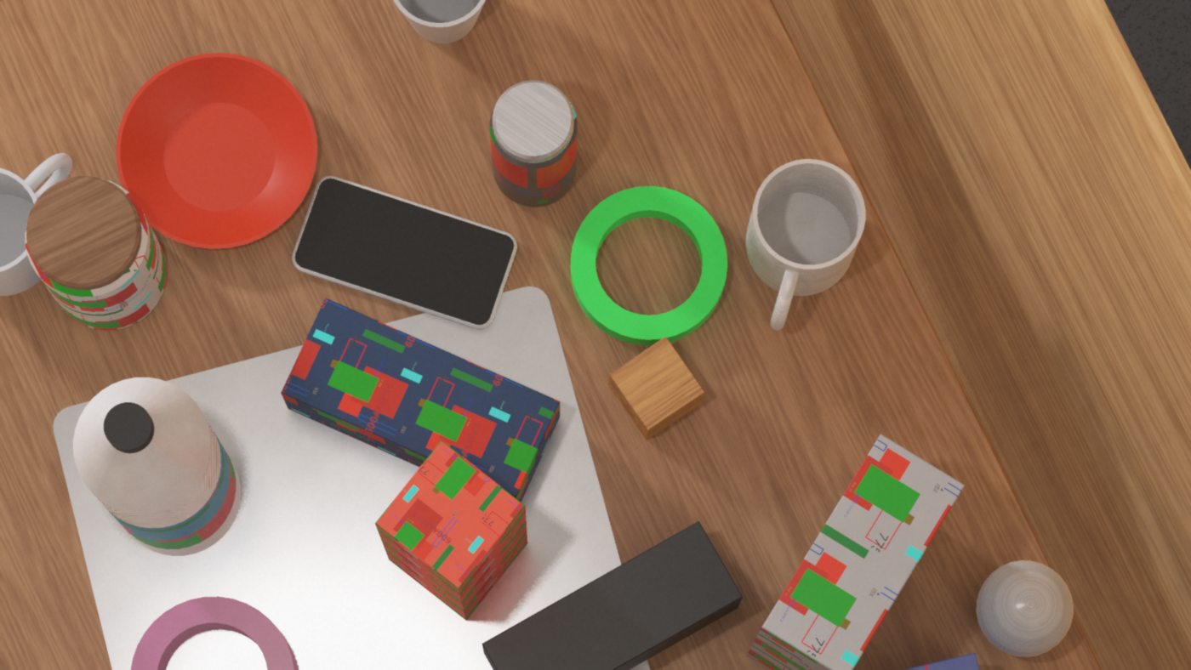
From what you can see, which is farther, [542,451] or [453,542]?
[542,451]

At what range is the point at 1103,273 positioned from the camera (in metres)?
2.383

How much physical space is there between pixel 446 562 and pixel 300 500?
9.40 inches

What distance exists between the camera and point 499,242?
260.0cm

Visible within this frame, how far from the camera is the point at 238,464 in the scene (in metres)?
2.578

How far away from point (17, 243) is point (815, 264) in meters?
0.570

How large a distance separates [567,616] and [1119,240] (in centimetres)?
46.8

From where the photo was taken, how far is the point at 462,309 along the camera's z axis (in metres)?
2.591

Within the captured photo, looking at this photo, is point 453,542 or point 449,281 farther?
point 449,281

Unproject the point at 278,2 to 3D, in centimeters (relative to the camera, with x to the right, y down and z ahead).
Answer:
(-22.9, -24.0, 263.9)

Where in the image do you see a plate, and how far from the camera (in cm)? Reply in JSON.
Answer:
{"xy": [217, 150], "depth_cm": 261.5}

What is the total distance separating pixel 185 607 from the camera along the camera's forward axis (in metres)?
2.511

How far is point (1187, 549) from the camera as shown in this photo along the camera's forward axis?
2507 millimetres

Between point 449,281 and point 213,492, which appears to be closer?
point 213,492

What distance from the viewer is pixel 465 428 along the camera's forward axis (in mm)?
2512

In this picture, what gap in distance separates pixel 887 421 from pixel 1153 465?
0.656ft

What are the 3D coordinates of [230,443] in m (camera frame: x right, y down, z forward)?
(-0.258, 0.077, 2.580)

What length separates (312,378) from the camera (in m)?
2.517
